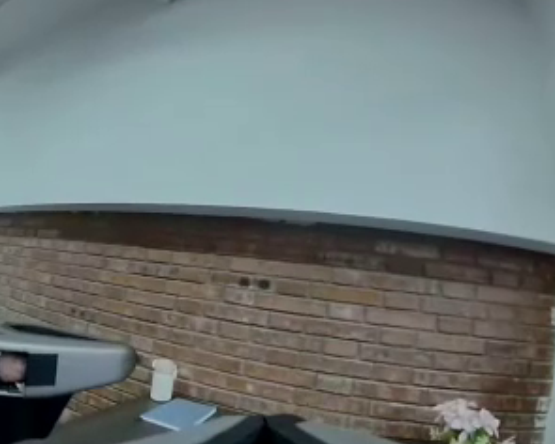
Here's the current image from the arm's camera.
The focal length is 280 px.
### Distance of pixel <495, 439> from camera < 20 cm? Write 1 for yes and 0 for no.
0

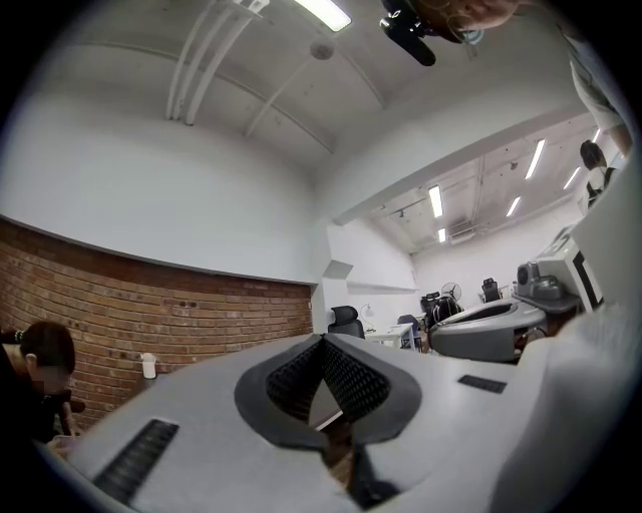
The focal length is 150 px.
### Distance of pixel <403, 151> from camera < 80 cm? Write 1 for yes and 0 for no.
0

